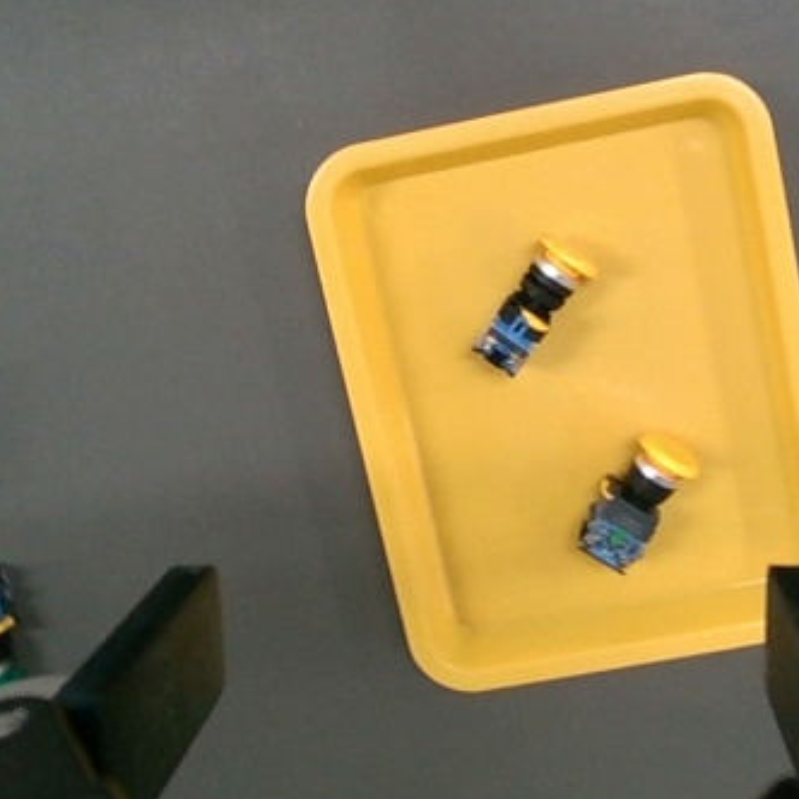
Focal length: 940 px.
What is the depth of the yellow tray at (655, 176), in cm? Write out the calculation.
True size ≈ 33.1 cm
Opposite edges: (526, 108), (640, 662)
Size in pixels = √((640 − 526)² + (662 − 108)²) = 566 px
Depth = focal length × true size ÷ size in pixels = 940 × 33.1 ÷ 566 = 55.0 cm
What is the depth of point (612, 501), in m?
0.541
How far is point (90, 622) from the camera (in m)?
0.601
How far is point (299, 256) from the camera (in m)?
0.564
